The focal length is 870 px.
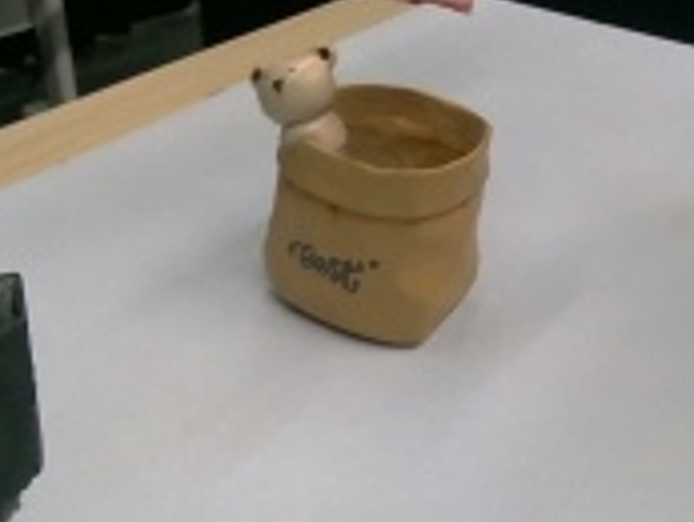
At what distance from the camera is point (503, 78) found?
1.858 ft

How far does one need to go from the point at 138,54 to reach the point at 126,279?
2.105m

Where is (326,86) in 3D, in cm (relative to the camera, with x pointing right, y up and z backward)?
(-0.7, 6.1, -30.1)

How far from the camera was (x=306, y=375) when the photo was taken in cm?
32.0

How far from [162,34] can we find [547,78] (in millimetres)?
2073

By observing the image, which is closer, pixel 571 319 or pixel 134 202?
pixel 571 319

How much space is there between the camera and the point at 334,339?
336mm

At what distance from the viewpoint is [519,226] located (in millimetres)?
410

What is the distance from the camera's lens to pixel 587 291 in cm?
36.6

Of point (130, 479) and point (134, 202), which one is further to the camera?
point (134, 202)

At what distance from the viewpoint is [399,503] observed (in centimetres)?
27.0

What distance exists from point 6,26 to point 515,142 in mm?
1639

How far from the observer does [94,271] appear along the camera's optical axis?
0.374 m

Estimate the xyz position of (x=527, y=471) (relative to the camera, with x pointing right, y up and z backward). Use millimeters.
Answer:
(59, -68, -280)

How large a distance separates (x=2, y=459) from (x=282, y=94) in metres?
0.232

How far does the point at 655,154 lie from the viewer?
47.9 centimetres

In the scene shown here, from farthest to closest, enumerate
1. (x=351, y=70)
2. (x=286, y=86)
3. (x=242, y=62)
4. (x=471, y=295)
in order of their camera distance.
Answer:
(x=242, y=62) > (x=351, y=70) > (x=471, y=295) > (x=286, y=86)

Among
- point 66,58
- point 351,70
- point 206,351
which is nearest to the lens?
point 206,351

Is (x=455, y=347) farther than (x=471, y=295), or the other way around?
(x=471, y=295)

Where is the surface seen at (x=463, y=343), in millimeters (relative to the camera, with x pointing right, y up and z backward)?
(45, -32, -335)

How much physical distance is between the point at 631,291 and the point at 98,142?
320 mm

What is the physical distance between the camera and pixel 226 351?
0.329 m

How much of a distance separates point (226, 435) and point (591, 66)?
0.407 metres
